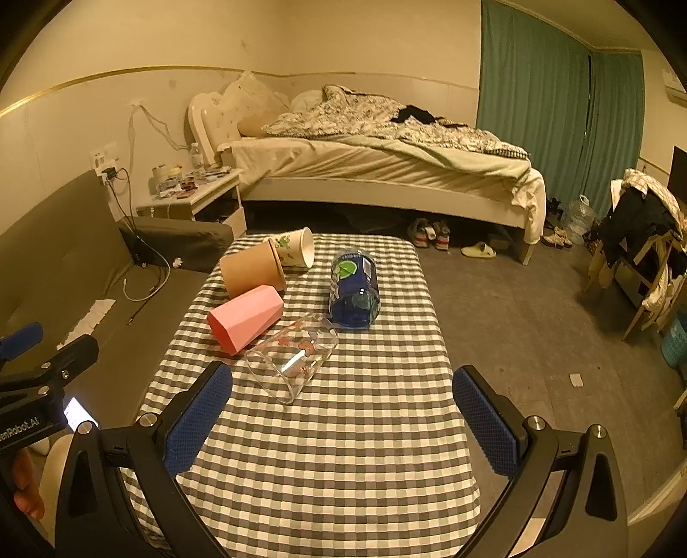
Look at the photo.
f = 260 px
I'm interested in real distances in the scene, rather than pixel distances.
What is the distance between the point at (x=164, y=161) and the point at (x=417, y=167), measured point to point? 136 cm
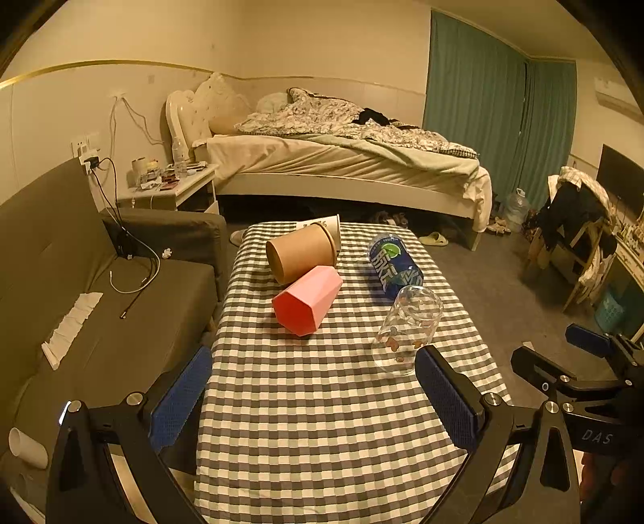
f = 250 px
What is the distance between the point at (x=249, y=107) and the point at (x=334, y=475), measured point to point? 291 cm
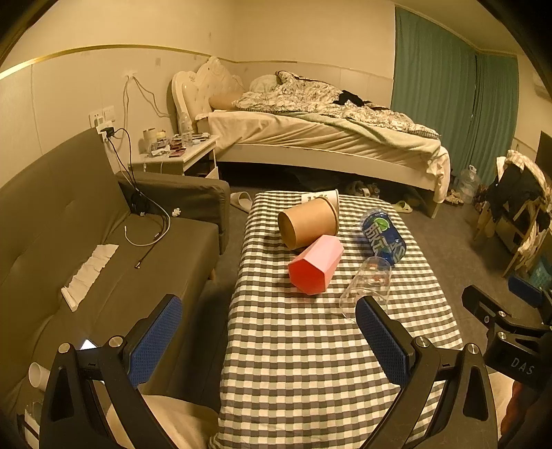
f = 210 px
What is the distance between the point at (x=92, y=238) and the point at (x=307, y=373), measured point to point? 86 cm
